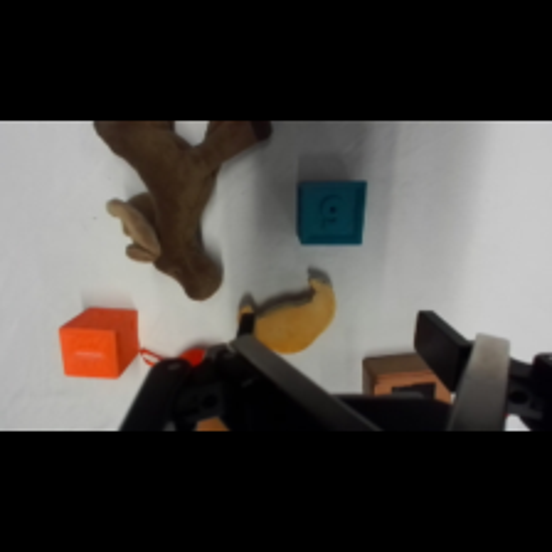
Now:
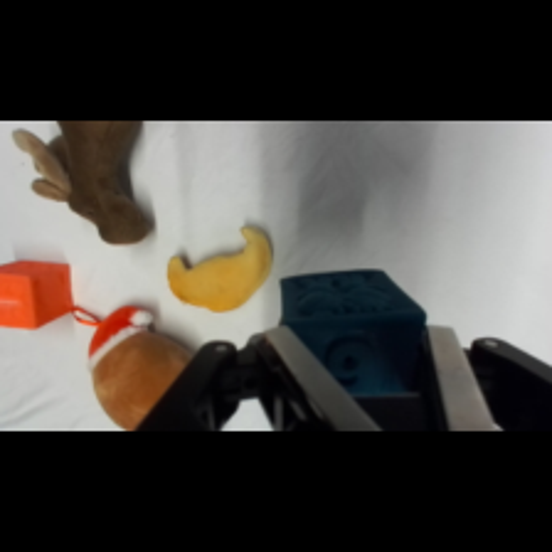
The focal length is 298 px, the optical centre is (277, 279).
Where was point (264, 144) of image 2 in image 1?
hidden
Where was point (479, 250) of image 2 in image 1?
[513, 291]
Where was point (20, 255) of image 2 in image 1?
[89, 303]
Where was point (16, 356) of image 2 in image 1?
[78, 396]
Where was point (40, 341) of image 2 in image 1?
[104, 381]
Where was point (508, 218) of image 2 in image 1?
[539, 264]
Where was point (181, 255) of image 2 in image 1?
[247, 299]
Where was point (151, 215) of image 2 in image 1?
[221, 265]
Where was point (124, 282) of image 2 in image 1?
[191, 325]
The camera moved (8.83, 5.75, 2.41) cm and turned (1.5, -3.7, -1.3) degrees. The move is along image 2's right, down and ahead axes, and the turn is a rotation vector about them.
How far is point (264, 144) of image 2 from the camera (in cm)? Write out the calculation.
Match in image 1: hidden, so can't triangulate
Estimated depth ≈ 28.2 cm
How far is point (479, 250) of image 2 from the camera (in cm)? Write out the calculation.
Match in image 1: (513, 291)
Lens distortion: small
Without the rotation = (513, 291) rotated by (-1.5, 3.7, 1.3) degrees = (546, 306)
Parallax in x = 546 − 479 = 67 px
Pixels from centre = 546 − 277 = 269 px
Depth = (focal length × move right − pixels from centre × move ahead) / parallax = (298 × 8.83 − 269 × 2.41) / 67 = (2631.34 − 648.29) / 67 = 1983.05 / 67 = 29.6 cm
